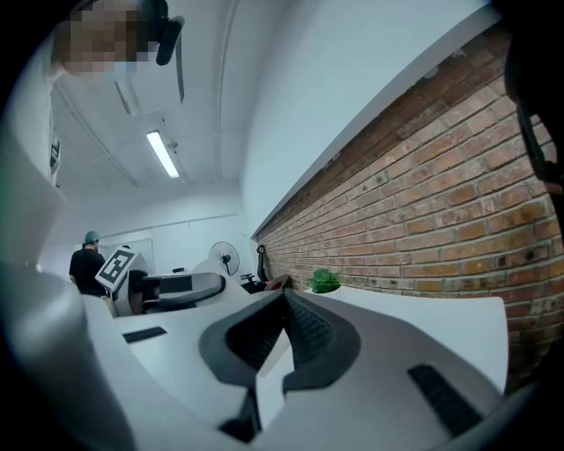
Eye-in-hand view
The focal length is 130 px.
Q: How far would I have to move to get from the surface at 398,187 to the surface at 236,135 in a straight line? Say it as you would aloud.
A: one hundred seven inches
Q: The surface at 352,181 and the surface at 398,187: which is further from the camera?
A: the surface at 352,181
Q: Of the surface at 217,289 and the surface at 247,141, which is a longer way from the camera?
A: the surface at 247,141
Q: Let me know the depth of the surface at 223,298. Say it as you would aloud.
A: six inches
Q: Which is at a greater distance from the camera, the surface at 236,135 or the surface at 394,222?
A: the surface at 236,135
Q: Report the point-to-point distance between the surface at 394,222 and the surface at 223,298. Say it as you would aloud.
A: twenty-six inches
